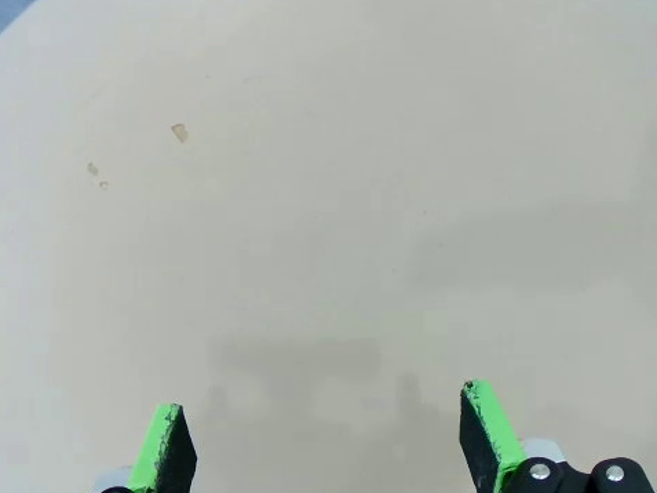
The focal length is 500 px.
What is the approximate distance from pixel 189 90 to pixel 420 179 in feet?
0.47

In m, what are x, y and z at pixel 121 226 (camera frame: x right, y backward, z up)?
(-0.118, -0.268, 0.012)

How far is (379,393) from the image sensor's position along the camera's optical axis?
238 millimetres

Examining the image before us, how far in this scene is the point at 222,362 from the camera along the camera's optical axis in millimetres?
250

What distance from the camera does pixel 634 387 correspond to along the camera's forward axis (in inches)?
8.71

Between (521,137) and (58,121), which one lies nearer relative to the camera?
(521,137)

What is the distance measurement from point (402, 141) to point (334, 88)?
0.158ft

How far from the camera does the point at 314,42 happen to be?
0.887 feet

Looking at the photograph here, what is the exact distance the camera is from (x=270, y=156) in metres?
0.26

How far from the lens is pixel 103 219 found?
0.887ft

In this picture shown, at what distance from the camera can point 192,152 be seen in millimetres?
269

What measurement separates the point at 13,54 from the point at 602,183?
40.2 cm

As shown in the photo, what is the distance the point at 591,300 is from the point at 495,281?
54 millimetres

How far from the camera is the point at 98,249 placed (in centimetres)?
26.8

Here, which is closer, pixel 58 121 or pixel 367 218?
pixel 367 218

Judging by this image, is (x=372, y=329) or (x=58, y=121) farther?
(x=58, y=121)

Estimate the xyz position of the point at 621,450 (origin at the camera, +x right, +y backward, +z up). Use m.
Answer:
(0.156, -0.217, -0.107)

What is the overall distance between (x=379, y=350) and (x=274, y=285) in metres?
0.06

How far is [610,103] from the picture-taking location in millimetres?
244

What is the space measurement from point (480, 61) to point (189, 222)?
18.3cm

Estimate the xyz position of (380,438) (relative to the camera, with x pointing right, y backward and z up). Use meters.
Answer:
(0.026, -0.235, -0.095)
